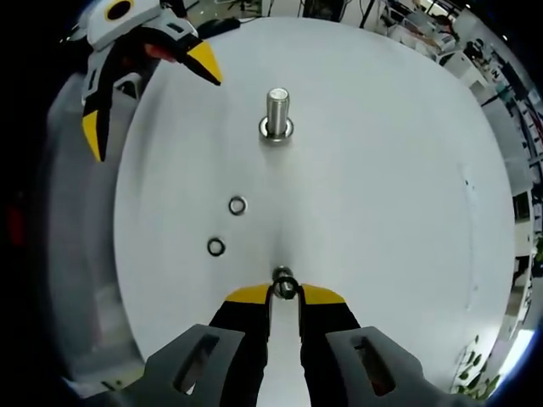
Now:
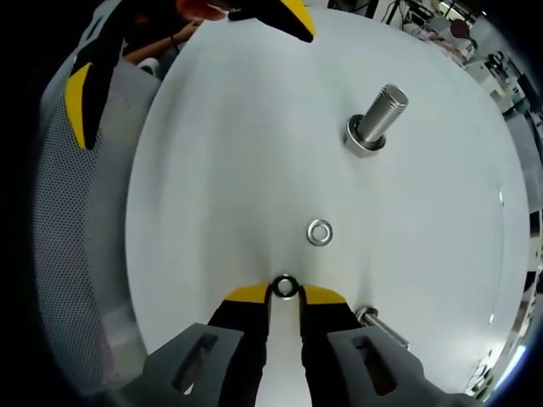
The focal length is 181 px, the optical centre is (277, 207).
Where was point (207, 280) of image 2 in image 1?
[167, 244]
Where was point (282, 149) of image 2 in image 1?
[217, 148]
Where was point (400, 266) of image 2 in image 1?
[317, 232]
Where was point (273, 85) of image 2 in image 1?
[216, 99]
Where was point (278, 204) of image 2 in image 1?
[212, 186]
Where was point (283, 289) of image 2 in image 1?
[216, 247]
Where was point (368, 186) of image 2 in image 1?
[281, 168]
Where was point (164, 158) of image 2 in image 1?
[141, 162]
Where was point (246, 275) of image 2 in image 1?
[192, 237]
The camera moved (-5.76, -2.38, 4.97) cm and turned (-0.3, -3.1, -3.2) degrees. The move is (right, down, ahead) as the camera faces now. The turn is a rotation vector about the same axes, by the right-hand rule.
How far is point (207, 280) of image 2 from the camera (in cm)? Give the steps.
Match in image 1: (167, 244)
Lens distortion: too large to triangulate
Depth by eye ~ 12.4 cm
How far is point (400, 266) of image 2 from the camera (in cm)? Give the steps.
Match in image 1: (317, 232)
Lens distortion: too large to triangulate
Depth by eye ~ 12.2 cm
